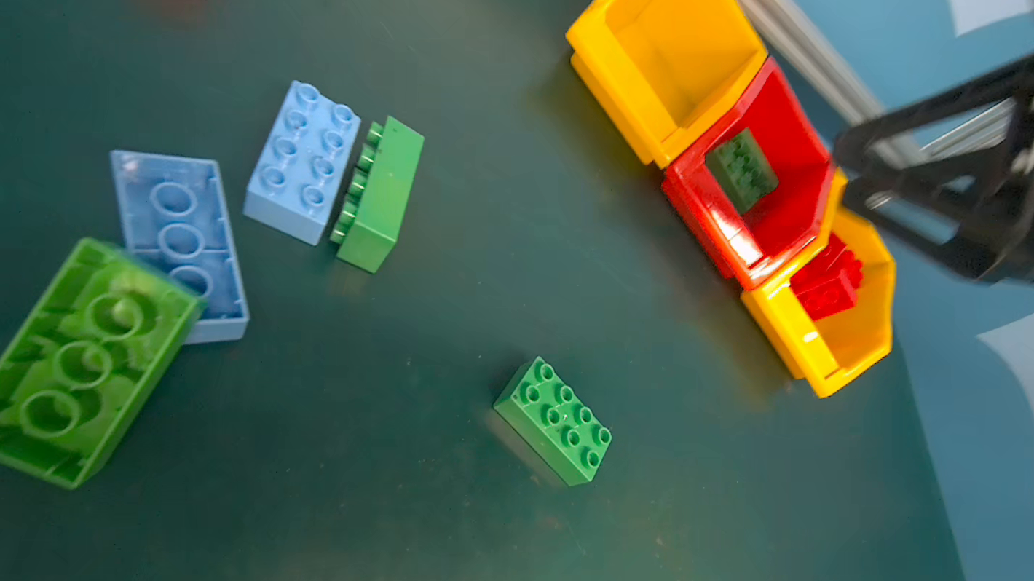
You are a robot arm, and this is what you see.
The side of the image the light blue lego @ (x=293, y=187) must move toward to reach the end yellow bin @ (x=667, y=47) is the right.
In the photo, the green lego @ (x=55, y=405) appears, relative to the green brick @ (x=365, y=232), more to the left.
Vertical direction in the photo, the light blue lego @ (x=293, y=187) to the green lego @ (x=55, y=405): down.
toward the green brick @ (x=365, y=232), the camera-relative depth direction for the green lego @ (x=55, y=405): farther
Vertical direction in the photo, the green lego @ (x=55, y=405) to the green brick @ (x=365, y=232): up.
